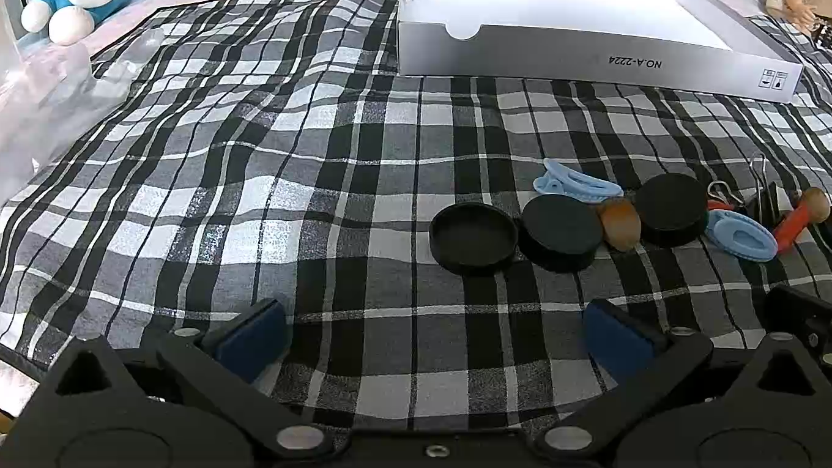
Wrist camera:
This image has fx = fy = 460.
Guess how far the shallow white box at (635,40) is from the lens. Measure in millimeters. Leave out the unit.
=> 249
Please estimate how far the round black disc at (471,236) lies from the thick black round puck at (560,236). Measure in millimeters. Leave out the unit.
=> 33
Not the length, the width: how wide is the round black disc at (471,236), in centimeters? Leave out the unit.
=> 3.3
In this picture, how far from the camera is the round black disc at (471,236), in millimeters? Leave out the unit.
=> 172
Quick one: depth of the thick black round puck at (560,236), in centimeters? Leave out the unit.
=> 16.6
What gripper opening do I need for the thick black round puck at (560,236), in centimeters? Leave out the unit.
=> 3.1
